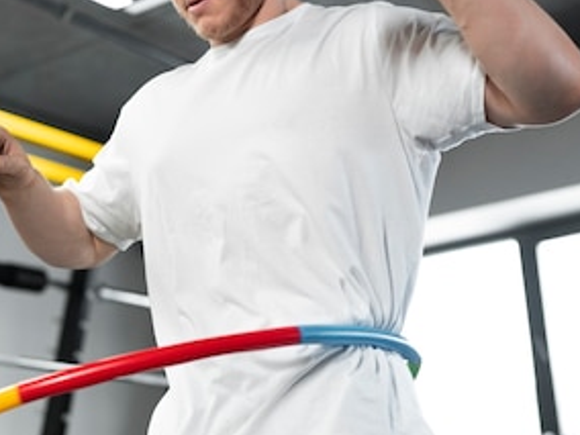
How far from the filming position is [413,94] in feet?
4.56

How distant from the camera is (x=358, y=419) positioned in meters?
1.27

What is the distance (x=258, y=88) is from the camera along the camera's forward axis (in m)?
1.44

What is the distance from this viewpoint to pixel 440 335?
5.97 m

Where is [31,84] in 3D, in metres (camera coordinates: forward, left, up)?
(5.66, 1.27, 0.65)

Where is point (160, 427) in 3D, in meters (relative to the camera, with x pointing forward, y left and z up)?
(1.40, 0.16, -0.25)

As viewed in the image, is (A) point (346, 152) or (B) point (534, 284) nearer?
(A) point (346, 152)

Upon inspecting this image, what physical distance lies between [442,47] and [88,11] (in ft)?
12.5

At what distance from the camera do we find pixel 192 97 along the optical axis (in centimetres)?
150

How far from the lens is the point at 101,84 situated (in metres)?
5.68

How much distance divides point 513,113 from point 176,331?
49 centimetres

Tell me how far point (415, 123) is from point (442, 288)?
186 inches

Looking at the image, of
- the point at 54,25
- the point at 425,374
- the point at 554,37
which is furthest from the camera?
the point at 425,374

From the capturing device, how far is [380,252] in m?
1.38

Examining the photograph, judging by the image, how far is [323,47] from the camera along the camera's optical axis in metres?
1.44

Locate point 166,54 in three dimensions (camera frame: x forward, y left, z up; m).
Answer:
(5.24, 0.56, 0.74)

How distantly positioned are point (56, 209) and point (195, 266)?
319 millimetres

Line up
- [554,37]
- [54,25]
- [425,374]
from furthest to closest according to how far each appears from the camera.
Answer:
[425,374] > [54,25] > [554,37]

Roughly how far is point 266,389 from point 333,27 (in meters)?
0.47

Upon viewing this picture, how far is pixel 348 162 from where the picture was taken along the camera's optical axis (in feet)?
4.49

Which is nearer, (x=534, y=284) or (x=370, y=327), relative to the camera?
(x=370, y=327)

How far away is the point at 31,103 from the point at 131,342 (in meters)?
1.40

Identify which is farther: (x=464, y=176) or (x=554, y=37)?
(x=464, y=176)
